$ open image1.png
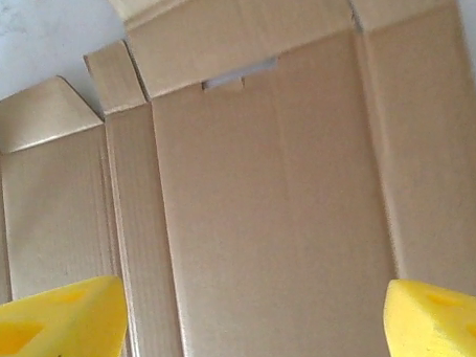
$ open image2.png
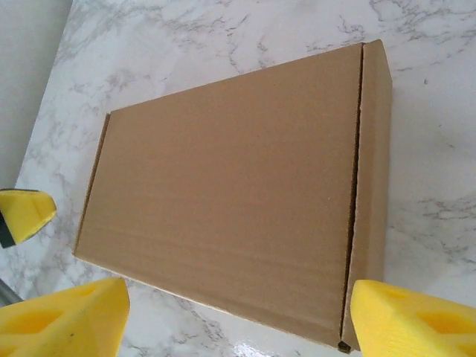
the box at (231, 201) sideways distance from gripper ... Left: 0.006 m
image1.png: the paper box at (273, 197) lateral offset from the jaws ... Right: 0.010 m
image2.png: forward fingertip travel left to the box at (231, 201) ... 0.097 m
